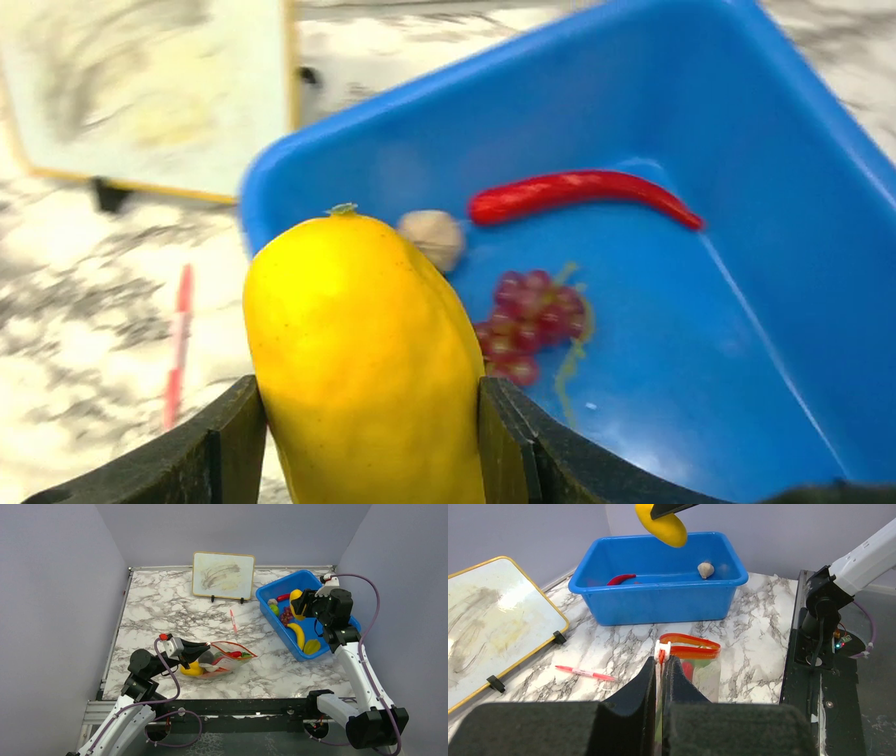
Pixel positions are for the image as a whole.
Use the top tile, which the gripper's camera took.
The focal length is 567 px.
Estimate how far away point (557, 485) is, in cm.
7.9
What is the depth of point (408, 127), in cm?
34.3
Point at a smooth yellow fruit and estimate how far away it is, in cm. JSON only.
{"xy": [374, 392], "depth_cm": 12.6}
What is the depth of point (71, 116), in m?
0.478
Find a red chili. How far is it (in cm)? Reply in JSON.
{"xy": [583, 194], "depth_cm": 40.1}
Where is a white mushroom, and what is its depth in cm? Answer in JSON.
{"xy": [432, 237], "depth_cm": 38.8}
